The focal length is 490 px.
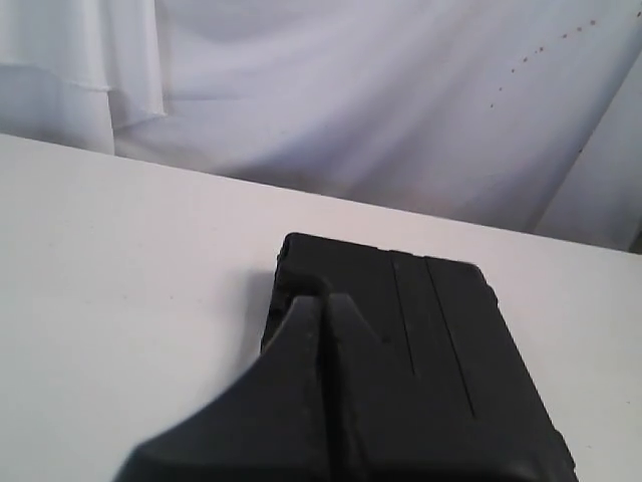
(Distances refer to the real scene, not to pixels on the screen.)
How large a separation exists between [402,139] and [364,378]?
0.82 m

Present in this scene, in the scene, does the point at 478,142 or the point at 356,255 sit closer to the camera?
the point at 356,255

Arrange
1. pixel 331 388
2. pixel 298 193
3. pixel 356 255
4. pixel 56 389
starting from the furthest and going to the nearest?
pixel 298 193 > pixel 356 255 > pixel 56 389 > pixel 331 388

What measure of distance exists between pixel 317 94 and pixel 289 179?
166 millimetres

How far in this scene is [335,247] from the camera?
0.50 meters

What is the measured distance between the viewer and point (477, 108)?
2.784ft

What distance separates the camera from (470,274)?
506 mm

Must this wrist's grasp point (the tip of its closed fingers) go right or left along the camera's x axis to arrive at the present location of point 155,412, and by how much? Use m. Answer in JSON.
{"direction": "left", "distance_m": 0.121}

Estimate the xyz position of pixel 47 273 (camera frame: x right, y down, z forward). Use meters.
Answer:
(-0.259, 0.052, 0.475)

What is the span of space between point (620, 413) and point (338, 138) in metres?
0.58

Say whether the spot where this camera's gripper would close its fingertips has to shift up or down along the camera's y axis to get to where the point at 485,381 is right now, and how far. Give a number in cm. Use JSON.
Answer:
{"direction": "down", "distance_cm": 9.0}

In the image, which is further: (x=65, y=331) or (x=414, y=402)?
(x=65, y=331)

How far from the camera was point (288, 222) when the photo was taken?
0.64 metres

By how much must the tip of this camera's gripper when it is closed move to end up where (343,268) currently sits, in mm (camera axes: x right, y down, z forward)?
(21, 16, 350)

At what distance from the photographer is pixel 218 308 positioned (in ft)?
1.55

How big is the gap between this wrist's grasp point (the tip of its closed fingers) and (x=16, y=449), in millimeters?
307

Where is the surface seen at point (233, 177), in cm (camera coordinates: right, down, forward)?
(-15.9, -7.6, 91.0)

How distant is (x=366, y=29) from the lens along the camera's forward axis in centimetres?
77.6

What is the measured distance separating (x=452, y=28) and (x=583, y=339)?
0.50m

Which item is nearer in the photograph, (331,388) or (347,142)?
(331,388)

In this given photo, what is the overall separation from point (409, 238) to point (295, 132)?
314 millimetres

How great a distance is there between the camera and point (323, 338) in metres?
0.10

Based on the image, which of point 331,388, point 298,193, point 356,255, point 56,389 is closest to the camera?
point 331,388

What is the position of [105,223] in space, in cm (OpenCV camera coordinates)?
(-24.2, 0.5, 56.4)

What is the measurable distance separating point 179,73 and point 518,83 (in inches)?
22.03

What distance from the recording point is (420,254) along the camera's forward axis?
63.1 centimetres

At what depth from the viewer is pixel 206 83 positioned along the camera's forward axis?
2.694 feet
